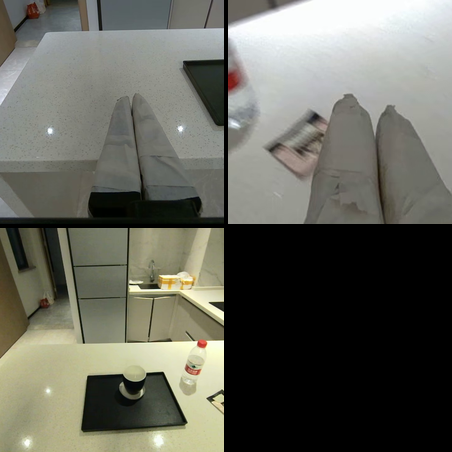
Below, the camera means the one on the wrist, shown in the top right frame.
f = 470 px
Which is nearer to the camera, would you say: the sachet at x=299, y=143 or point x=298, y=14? The sachet at x=299, y=143
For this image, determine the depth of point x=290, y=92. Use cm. About 74.5 cm
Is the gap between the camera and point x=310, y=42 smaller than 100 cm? Yep
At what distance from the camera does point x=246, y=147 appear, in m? About 0.659 m
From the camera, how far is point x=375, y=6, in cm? About 90.8 cm
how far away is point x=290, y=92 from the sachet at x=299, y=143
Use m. About 0.126 m
